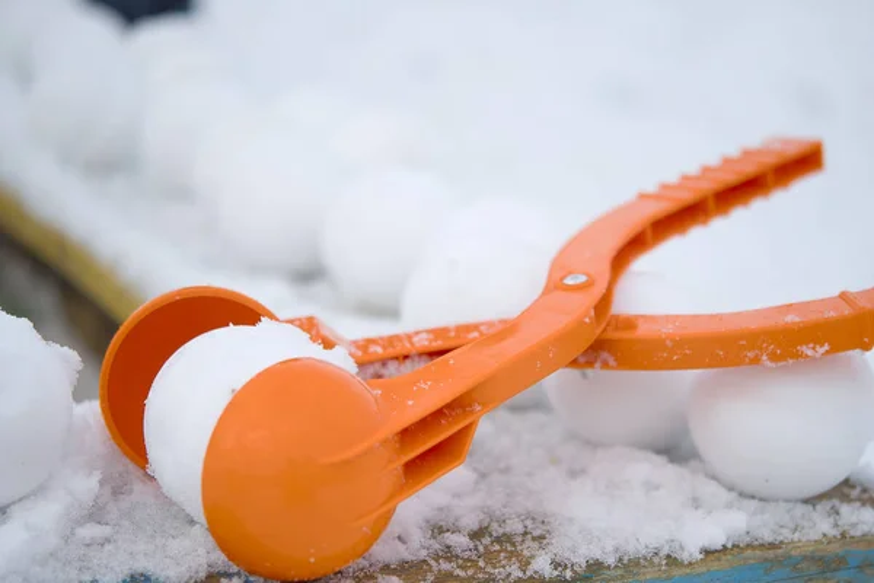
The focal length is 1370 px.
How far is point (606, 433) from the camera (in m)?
0.58
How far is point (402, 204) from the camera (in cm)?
73.6
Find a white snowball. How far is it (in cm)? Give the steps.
Position in the image: (209, 397)
Opposite edges: (149, 471), (280, 322)
Size in the image = √((280 − 149)² + (471 − 322)²) = 198 px
Real size ≈ 6.8 cm
Depth = focal length × real size ÷ size in the image = 1370 × 6.8 ÷ 198 = 47.1 cm
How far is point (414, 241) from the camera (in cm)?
72.5
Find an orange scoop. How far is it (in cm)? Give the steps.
Position in the image: (421, 420)
Opposite edges: (136, 461), (870, 292)
Size in the image = √((870 − 136)² + (461 − 292)²) = 753 px
Real size ≈ 27.2 cm
Depth = focal length × real size ÷ size in the image = 1370 × 27.2 ÷ 753 = 49.5 cm
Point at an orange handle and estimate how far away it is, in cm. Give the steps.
Position in the image: (563, 311)
Opposite edges: (331, 459), (798, 140)
Size in the image = √((798 − 331)² + (459 − 140)²) = 566 px
Real size ≈ 21.4 cm
Depth = focal length × real size ÷ size in the image = 1370 × 21.4 ÷ 566 = 51.8 cm
